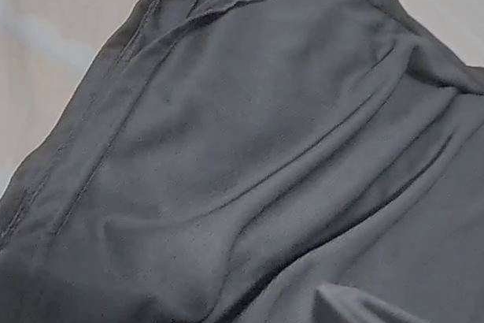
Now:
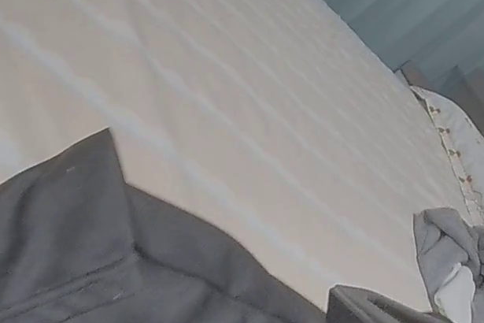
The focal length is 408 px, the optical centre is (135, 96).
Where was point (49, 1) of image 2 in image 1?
out of view
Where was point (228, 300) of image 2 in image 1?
[371, 6]
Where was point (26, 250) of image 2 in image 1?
out of view
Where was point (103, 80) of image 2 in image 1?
out of view
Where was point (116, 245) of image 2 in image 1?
out of view
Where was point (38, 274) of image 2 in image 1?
out of view
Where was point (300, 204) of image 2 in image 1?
out of view
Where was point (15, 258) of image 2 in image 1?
out of view
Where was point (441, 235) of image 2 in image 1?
out of view
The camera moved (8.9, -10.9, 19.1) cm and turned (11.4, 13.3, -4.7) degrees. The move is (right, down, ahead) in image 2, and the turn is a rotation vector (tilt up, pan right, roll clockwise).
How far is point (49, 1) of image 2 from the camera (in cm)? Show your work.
Match in image 1: out of view, so can't triangulate
Depth by eye ≈ 28.7 cm
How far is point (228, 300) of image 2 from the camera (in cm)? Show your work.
Match in image 1: (371, 6)
Lens distortion: too large to triangulate
Depth by eye ≈ 20.4 cm
